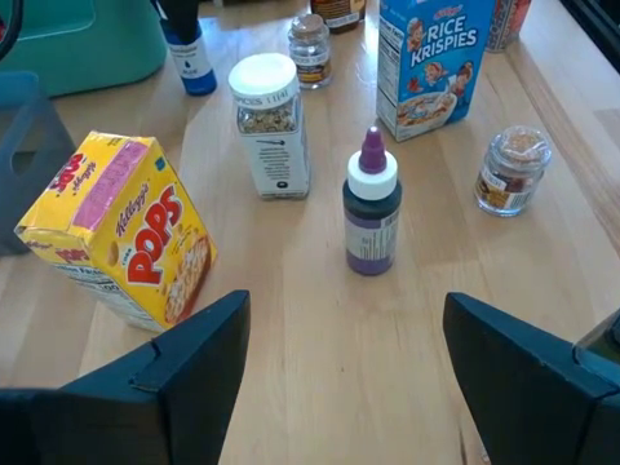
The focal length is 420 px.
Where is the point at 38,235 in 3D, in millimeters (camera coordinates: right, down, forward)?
(-129, 2, 196)

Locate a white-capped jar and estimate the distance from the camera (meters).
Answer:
(269, 129), 0.287 meters

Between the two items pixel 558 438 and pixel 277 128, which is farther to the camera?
pixel 277 128

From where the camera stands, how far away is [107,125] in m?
0.43

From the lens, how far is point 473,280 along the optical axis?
293 mm

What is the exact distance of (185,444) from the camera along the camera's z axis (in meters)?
0.07

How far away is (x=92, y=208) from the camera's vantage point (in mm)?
198

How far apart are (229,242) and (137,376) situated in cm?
27.2

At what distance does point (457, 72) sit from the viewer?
0.34 m

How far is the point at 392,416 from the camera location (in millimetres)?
246

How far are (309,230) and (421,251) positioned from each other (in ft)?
0.29

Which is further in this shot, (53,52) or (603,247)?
(53,52)

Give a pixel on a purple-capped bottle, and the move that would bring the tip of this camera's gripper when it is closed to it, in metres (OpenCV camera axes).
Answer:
(371,213), offset (0.026, -0.031, 0.134)

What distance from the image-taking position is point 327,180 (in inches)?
14.14

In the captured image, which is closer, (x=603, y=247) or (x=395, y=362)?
(x=395, y=362)

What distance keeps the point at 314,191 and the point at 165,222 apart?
140 millimetres

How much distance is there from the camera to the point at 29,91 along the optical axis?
0.35 metres

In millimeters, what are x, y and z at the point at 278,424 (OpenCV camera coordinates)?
(-19, 116, 250)

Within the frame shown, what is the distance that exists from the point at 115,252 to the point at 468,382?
182mm
